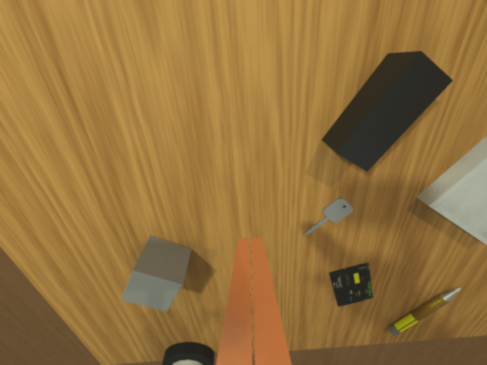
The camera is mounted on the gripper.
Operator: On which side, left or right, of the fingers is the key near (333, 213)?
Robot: right
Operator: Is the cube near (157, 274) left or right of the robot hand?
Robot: left
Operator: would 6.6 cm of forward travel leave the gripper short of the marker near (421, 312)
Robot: Yes.
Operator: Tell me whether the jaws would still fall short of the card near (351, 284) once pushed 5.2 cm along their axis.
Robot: Yes.
